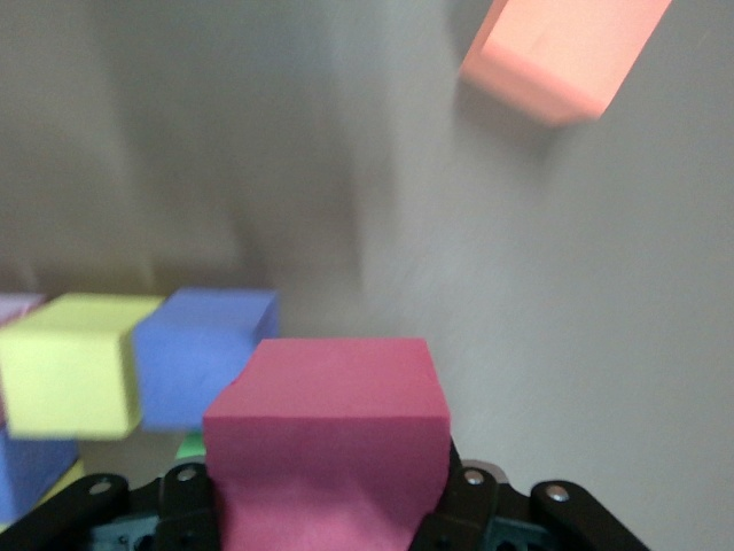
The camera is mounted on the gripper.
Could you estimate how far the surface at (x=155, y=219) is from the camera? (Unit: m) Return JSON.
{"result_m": 0.264}
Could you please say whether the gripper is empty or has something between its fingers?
The gripper has a block between its fingers.
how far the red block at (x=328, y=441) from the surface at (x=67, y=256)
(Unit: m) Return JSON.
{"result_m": 0.244}
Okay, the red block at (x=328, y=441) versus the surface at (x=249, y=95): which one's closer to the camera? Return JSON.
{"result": "red block at (x=328, y=441)"}
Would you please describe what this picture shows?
A black robotic gripper is at the bottom of the view with a dark pink block between its fingers, while yellow, blue and other coloured blocks sit to the left and an orange-pink block lies at the upper right on a grey surface.
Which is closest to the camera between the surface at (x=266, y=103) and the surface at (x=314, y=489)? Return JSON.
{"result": "surface at (x=314, y=489)"}
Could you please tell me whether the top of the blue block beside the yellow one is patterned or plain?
It is plain, with no visible pattern.
